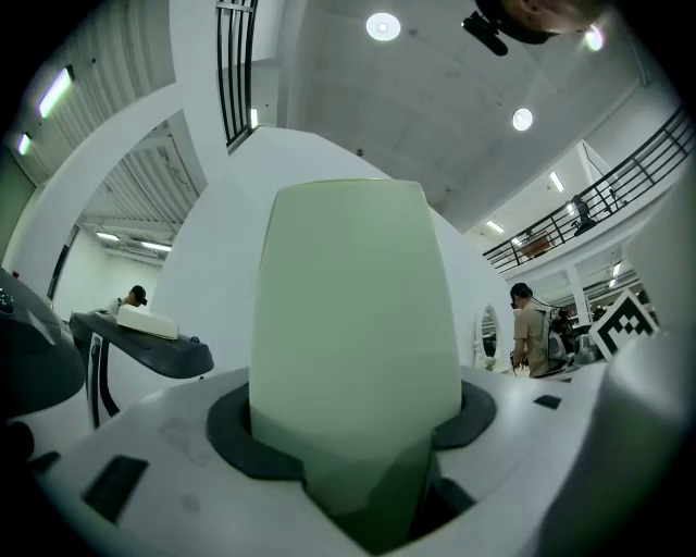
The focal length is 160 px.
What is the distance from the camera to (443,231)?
5.894 ft

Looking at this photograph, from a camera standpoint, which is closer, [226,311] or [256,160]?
[226,311]

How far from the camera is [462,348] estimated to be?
1.310 meters

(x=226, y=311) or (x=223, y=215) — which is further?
(x=223, y=215)

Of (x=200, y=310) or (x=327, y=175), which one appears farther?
(x=327, y=175)

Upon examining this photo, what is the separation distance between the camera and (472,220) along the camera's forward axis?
4.292 meters

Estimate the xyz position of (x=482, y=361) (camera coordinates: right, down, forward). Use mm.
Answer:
(1261, 809, 1224)

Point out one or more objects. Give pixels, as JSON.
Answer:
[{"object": "slab", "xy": [353, 316]}]

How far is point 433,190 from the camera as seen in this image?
448.0cm

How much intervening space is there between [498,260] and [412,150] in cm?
413.4

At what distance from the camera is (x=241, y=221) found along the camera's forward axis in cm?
109.7

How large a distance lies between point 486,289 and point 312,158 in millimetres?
2593

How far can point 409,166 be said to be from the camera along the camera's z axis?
13.050 feet

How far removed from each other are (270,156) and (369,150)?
333.3 cm

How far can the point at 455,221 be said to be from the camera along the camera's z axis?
4734mm

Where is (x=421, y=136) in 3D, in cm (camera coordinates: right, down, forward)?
(176.2, -352.5, 316.3)

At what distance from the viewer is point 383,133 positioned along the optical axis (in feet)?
10.633

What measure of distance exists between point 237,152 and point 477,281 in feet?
10.250
